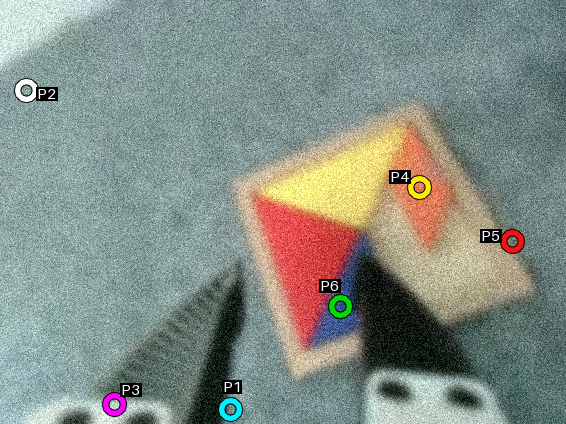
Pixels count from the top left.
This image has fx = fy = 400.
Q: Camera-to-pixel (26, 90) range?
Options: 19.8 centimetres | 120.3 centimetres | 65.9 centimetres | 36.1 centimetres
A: 36.1 centimetres
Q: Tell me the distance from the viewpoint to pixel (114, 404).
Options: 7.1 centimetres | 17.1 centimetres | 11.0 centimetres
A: 7.1 centimetres
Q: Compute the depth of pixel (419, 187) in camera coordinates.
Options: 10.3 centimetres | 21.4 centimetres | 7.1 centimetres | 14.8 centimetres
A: 21.4 centimetres
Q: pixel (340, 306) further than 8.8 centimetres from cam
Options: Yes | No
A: Yes
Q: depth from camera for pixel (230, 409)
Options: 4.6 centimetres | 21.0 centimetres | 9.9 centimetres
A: 21.0 centimetres
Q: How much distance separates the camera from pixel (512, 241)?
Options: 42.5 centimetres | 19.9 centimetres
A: 19.9 centimetres
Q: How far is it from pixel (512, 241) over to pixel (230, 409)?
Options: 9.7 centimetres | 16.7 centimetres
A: 16.7 centimetres
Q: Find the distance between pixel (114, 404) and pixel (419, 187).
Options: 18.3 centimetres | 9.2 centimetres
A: 18.3 centimetres
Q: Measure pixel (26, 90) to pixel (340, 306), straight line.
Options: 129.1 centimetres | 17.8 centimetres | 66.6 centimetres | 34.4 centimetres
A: 34.4 centimetres
